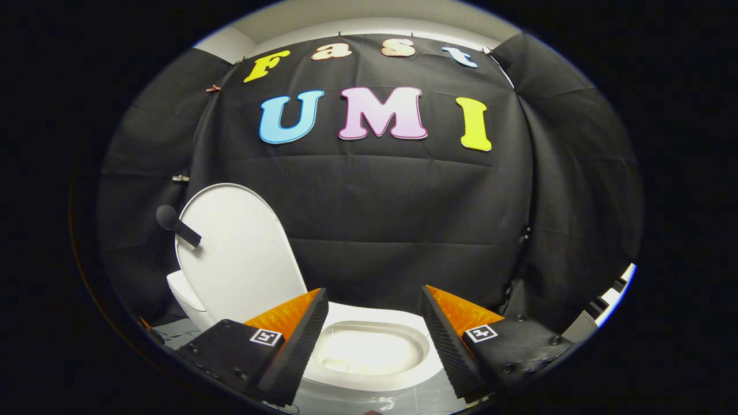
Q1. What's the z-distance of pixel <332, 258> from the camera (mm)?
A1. 754

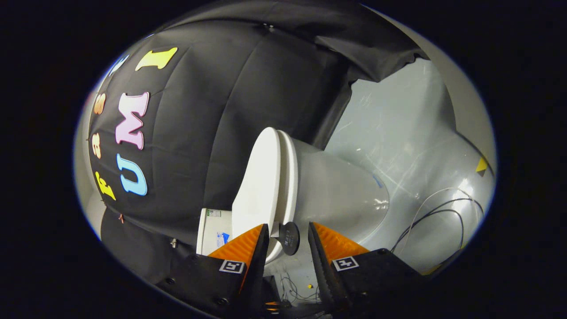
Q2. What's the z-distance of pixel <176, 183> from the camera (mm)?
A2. 669

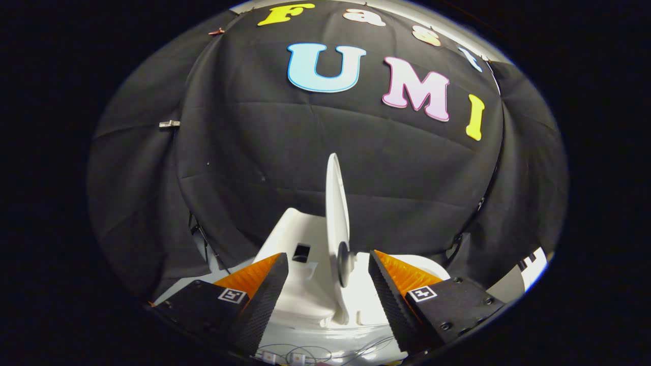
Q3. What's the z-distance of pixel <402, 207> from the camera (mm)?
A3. 780

